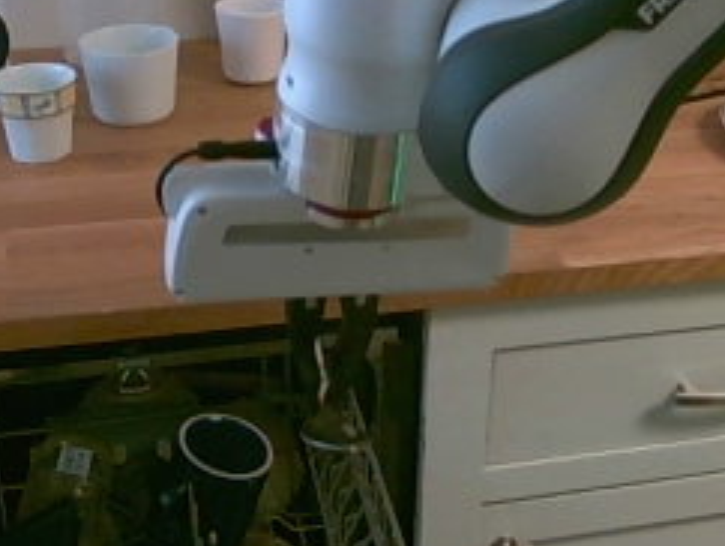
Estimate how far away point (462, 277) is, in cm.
71.0
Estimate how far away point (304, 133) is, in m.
0.625
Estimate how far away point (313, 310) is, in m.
0.714
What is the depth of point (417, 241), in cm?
69.0
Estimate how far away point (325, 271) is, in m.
0.690
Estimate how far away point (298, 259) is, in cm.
68.3
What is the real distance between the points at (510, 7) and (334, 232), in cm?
19.7
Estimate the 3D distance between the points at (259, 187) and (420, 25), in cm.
13.2
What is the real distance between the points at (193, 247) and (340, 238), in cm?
8.3
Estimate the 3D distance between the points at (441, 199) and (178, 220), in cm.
14.5
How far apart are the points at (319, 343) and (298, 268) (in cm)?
6.6
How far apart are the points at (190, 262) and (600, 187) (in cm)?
25.0
